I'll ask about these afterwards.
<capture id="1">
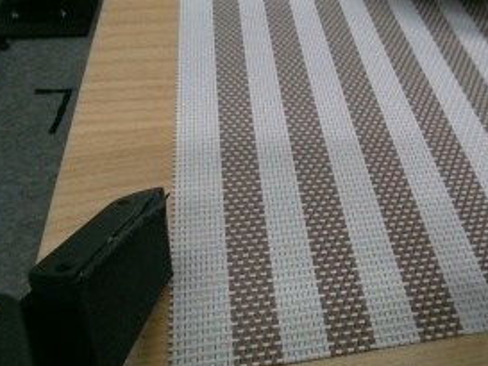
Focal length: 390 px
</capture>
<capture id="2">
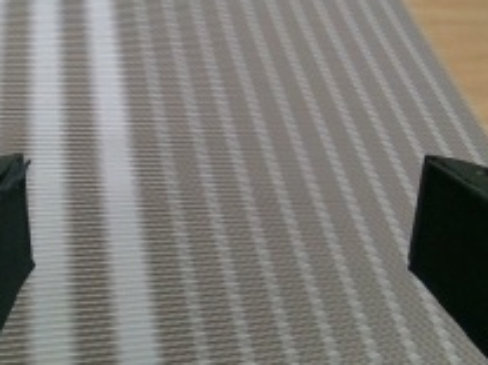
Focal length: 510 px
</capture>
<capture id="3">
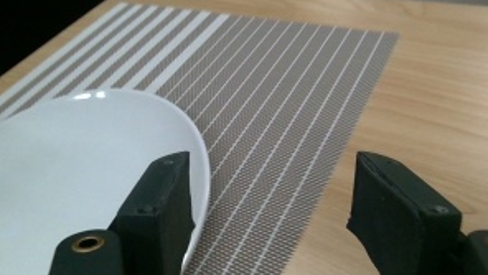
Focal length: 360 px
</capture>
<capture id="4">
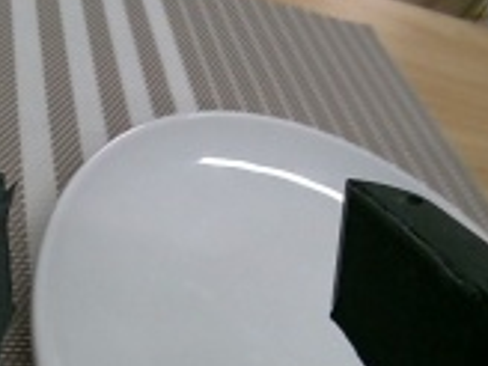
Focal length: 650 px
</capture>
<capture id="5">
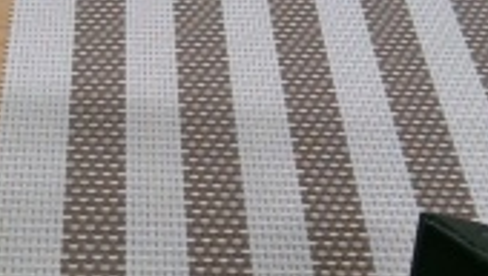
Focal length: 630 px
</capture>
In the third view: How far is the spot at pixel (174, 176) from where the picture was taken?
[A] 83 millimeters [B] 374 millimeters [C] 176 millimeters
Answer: A
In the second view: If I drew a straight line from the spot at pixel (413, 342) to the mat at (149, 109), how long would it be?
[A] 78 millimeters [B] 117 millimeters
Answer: B
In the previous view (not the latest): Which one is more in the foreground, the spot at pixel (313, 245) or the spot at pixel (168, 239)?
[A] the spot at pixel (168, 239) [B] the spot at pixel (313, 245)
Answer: A
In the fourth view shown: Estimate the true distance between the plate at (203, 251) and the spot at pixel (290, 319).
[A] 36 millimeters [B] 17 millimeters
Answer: A
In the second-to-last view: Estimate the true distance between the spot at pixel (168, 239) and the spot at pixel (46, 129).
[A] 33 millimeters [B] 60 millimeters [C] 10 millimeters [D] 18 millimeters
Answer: B
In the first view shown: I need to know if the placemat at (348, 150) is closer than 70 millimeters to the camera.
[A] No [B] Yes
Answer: A
